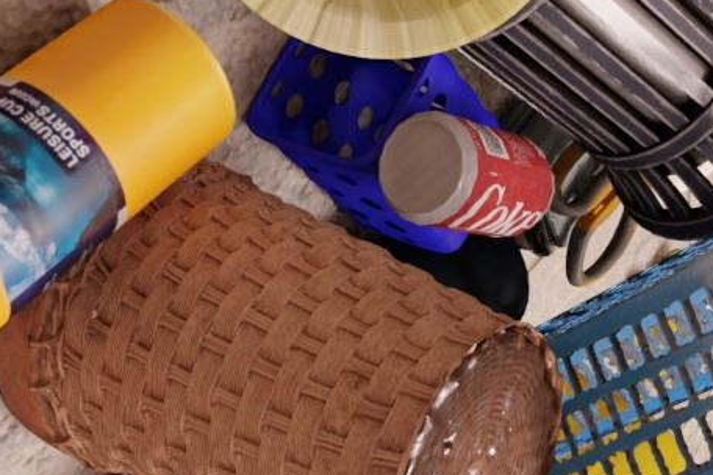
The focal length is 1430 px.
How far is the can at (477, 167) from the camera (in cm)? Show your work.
Endpoints: (379, 158), (553, 192)
Real size ~ 8.7 cm
Size in pixels = sqrt((553 - 379)**2 + (192 - 158)**2) = 177 px
Depth = focal length * real size / size in pixels = 1430 * 8.7 / 177 = 70.3 cm
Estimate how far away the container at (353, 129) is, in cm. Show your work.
Endpoints: (269, 69), (495, 126)
Real size ~ 12.2 cm
Size in pixels = sqrt((495 - 269)**2 + (126 - 69)**2) = 233 px
Depth = focal length * real size / size in pixels = 1430 * 12.2 / 233 = 74.9 cm
